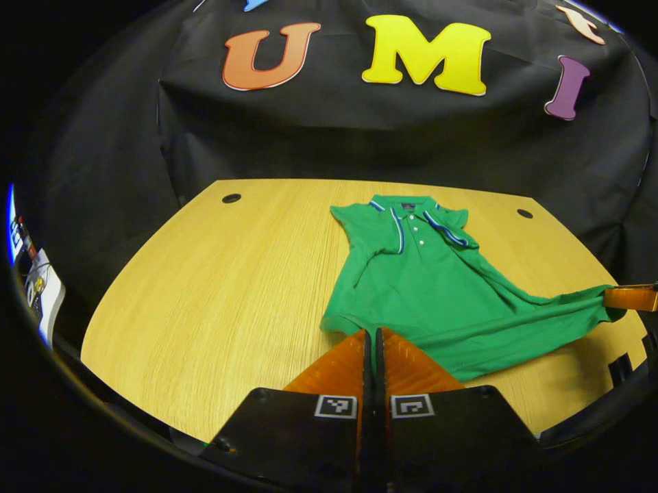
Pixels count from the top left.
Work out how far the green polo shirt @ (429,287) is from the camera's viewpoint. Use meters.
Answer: around 0.284 m
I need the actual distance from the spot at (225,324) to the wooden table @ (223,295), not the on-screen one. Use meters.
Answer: around 0.053 m
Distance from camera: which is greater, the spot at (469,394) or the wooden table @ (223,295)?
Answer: the wooden table @ (223,295)
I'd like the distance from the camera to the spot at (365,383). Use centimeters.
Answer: around 8.2 cm
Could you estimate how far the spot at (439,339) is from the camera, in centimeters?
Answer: around 20.1 cm
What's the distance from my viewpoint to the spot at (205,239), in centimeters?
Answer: around 39.1 cm
